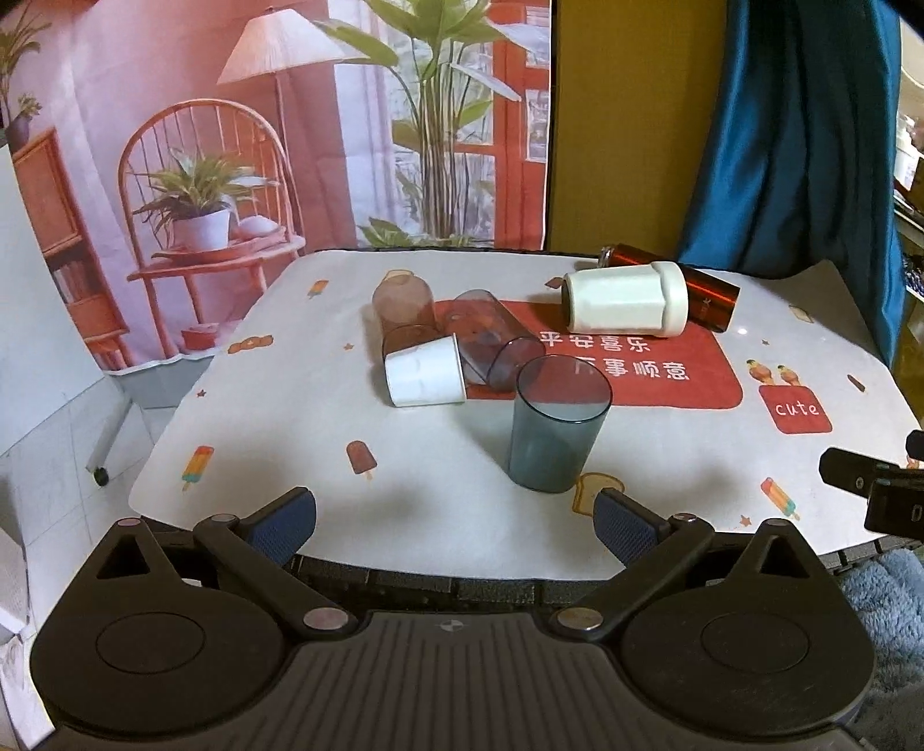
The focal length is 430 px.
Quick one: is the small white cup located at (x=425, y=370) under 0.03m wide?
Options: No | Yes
No
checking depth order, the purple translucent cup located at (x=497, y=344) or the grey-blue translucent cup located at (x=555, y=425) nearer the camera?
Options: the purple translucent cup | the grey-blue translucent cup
the grey-blue translucent cup
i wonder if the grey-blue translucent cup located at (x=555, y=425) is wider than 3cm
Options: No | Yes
Yes
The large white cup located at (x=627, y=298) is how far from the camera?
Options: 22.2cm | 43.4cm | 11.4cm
43.4cm
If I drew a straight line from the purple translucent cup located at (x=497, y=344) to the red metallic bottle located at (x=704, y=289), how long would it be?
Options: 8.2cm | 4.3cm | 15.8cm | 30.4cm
30.4cm
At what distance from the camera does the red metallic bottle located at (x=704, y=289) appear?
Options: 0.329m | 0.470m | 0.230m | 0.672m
0.470m
